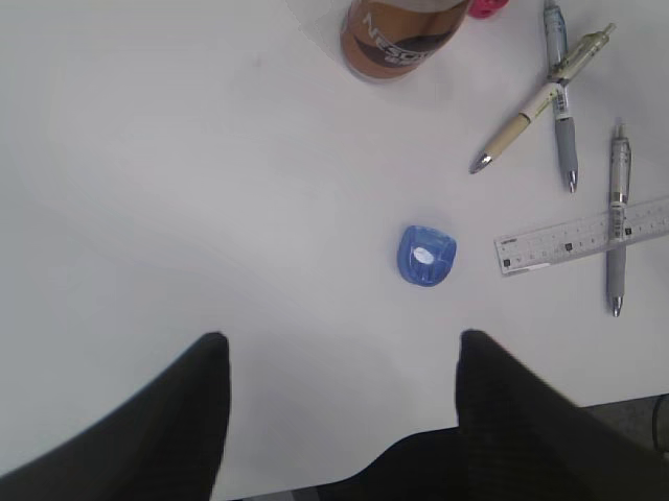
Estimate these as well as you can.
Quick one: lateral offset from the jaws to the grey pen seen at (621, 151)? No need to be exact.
0.22 meters to the right
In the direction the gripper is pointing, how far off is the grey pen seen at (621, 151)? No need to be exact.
0.30 meters
